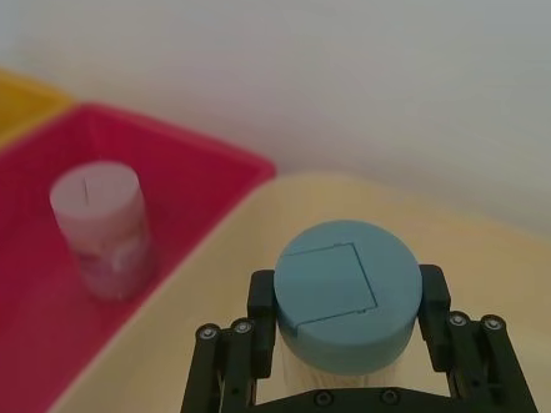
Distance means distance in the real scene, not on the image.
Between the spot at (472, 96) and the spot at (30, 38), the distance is 0.460 m.
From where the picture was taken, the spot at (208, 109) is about 0.492 m away.
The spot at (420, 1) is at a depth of 0.336 m.
